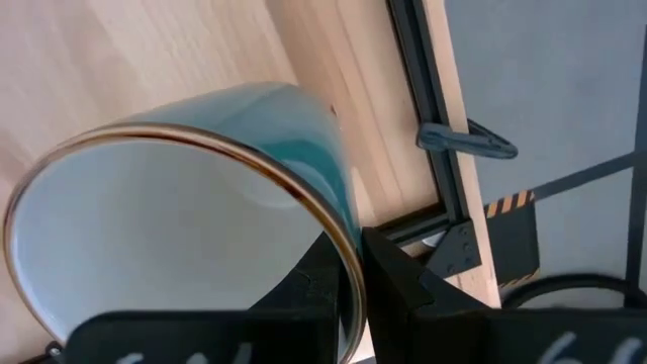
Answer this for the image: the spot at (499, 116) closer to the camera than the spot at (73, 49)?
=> No
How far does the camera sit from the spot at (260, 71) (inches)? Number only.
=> 8.4
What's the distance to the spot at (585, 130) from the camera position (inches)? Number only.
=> 47.6
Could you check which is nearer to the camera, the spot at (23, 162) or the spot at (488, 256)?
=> spot at (23, 162)
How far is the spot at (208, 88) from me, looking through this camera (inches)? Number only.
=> 8.4
